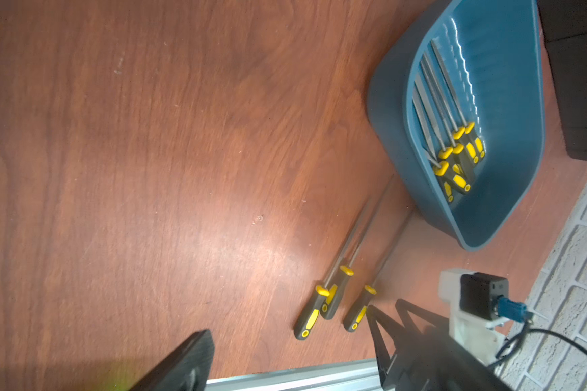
With the gripper as reference, the shallow teal-blue plastic storage box at (484,34) sits to the right.
In the pointing direction, the distance still to close between the jaws and the shallow teal-blue plastic storage box at (484,34) is 215 mm.
The end-effector-frame vertical offset from the gripper line to the shallow teal-blue plastic storage box at (484,34) comes out to 130 mm up.
